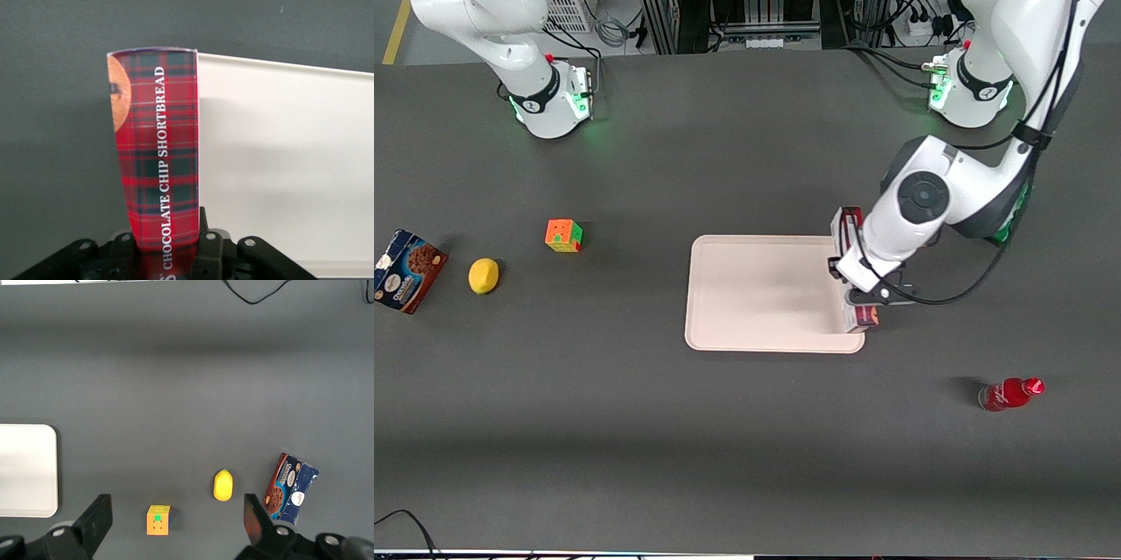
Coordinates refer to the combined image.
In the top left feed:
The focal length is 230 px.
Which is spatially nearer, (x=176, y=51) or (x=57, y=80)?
(x=176, y=51)

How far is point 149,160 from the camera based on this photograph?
3.87 inches

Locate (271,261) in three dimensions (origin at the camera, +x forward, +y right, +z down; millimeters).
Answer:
(93, 35, 51)

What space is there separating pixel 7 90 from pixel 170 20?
184 millimetres

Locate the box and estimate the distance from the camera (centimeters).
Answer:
[158,146], 9.8 centimeters

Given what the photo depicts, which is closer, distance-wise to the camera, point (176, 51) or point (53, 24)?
point (176, 51)

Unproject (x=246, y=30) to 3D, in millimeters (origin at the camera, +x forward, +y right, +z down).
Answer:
(250, 65, -121)

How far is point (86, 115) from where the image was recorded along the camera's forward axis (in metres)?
0.249

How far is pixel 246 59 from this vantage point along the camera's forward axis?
10.07 inches

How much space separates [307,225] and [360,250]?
0.097m

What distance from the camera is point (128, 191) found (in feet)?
0.339

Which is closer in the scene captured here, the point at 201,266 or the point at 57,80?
the point at 201,266

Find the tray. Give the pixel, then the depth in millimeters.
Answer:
(281, 163), 285 millimeters

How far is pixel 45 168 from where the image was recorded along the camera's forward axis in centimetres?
25.5

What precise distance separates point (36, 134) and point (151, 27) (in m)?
0.170

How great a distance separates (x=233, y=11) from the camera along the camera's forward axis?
24.6cm

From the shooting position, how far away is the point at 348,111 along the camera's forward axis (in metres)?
0.282

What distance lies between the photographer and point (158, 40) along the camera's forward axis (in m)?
0.243

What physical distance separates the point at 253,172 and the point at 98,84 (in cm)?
20.7
